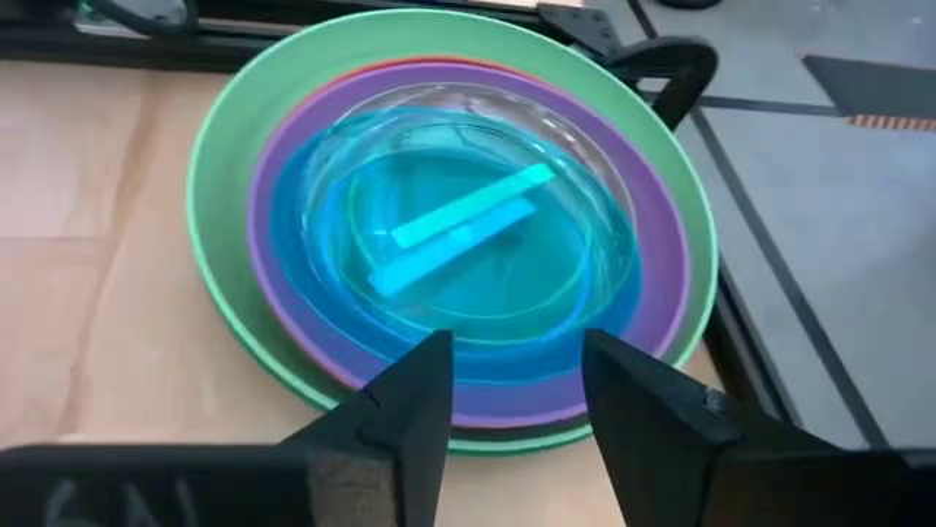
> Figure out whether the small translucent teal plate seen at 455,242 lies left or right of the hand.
left
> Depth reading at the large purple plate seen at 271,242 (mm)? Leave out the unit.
185
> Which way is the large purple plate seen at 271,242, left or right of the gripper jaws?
left
